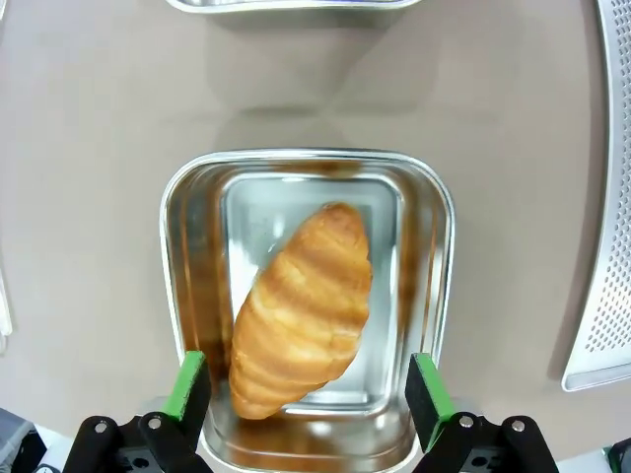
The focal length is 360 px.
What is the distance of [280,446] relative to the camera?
198mm

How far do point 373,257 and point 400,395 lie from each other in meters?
0.092

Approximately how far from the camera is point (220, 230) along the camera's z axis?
0.639ft

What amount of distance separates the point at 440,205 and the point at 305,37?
0.372ft

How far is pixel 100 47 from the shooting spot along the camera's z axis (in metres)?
0.174

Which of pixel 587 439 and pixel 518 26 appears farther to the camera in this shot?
pixel 587 439

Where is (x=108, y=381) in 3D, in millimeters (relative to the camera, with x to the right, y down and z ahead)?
(-178, 119, 254)

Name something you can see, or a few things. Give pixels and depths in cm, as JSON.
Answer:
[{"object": "steel container", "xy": [438, 246], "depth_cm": 15.2}]

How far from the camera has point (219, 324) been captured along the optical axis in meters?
0.200

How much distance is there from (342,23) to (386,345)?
189 millimetres

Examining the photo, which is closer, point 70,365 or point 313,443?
point 313,443

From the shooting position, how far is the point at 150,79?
0.590 feet

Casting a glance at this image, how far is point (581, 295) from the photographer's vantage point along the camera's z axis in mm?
204

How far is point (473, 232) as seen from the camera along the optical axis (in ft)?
0.645

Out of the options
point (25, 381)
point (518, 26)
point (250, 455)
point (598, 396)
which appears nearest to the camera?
point (518, 26)

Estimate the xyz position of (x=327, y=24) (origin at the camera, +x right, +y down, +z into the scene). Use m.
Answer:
(0.006, -0.117, 0.167)

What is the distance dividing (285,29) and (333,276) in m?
0.134

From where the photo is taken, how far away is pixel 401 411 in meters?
0.204
